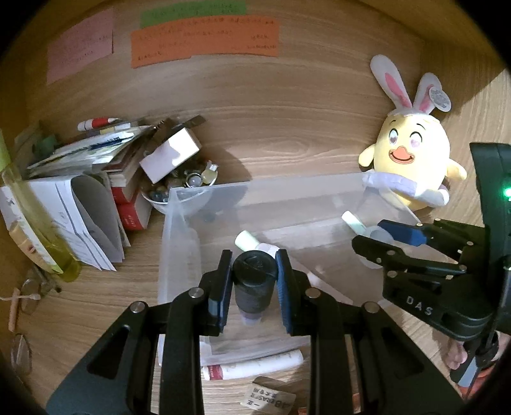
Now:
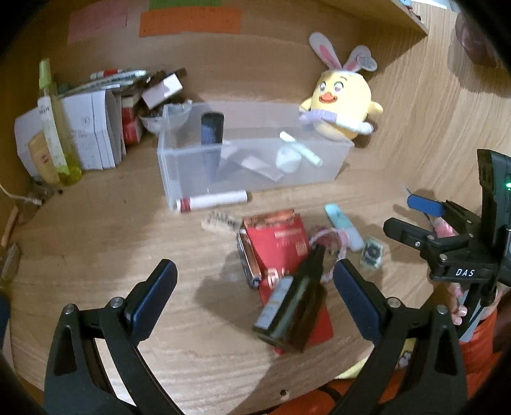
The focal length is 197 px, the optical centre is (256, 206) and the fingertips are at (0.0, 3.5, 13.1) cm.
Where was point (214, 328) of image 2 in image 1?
out of view
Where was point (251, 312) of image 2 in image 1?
out of view
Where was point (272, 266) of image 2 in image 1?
out of view
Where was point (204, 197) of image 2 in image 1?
[242, 367]
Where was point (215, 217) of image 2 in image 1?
[258, 397]
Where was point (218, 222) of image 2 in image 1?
[262, 404]
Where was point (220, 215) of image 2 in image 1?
[266, 394]
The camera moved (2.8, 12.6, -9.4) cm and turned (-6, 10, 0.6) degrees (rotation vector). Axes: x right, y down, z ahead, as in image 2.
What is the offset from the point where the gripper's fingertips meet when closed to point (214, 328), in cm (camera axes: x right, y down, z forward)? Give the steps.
Same point in image 1: out of view, so can't triangulate
Depth by eye ~ 13.6 cm
Right of the camera ~ -3.4 cm
Down from the camera ~ 10.0 cm
Offset = (right, down, depth) - fingertips = (-3.4, 10.0, 13.6) - (0.0, 3.5, 13.1) = (-3.4, 6.5, 0.5) cm
Would the fingertips close on that exact spot? no
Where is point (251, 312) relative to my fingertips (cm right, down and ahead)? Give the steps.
Same point in image 1: out of view, so can't triangulate
Depth by eye ~ 15.1 cm
Right of the camera ~ -0.4 cm
Down from the camera ~ 9.0 cm
Offset = (right, down, depth) - fingertips = (-0.4, 9.0, 15.1) - (0.0, 3.5, 13.1) = (-0.4, 5.5, 2.0) cm
Would the fingertips close on that exact spot? no
